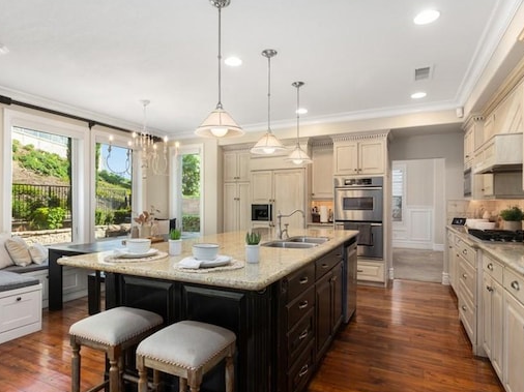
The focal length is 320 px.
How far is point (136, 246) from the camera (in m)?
2.09
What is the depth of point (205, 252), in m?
1.83
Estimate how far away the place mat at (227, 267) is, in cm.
174.6
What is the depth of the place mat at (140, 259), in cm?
201.8
